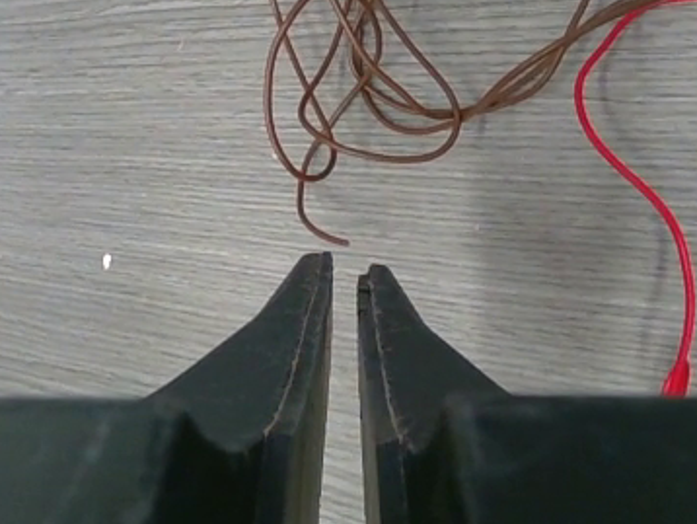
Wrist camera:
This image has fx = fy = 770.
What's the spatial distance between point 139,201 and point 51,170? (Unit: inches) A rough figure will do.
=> about 2 in
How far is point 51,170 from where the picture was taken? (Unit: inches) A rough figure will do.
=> about 11 in
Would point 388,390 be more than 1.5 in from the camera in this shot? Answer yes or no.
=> yes
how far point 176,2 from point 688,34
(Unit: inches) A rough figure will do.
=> about 6 in
